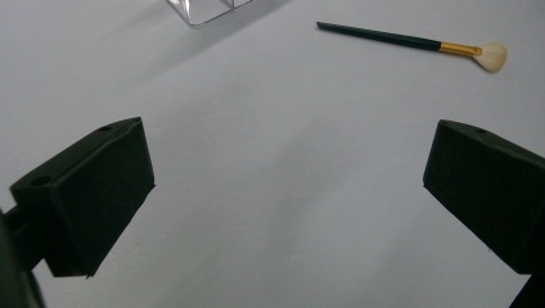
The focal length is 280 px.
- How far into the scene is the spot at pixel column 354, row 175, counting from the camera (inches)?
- 8 in
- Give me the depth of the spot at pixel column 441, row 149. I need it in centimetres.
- 8 cm
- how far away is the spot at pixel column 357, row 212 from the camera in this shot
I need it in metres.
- 0.18 m
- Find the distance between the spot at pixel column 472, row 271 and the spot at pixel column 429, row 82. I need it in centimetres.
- 14 cm
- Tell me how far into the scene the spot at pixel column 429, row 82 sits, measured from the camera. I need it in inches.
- 9 in
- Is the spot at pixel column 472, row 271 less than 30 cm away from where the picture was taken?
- yes
